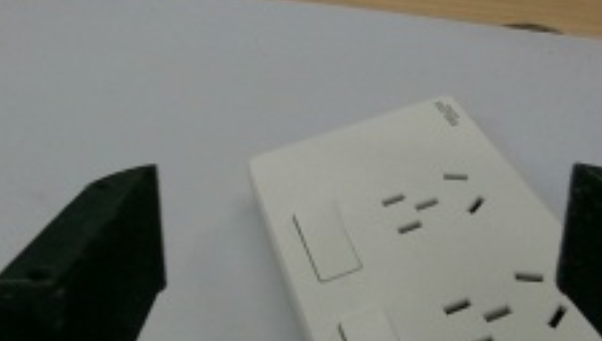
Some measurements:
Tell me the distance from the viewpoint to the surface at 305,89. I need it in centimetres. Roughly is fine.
Around 28 cm
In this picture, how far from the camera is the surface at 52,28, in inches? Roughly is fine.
Around 14 in
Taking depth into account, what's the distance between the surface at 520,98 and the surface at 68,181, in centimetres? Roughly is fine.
Around 20 cm
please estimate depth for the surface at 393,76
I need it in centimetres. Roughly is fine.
Around 28 cm
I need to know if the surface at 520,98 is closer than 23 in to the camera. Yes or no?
Yes
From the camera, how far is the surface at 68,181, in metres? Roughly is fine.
Around 0.26 m
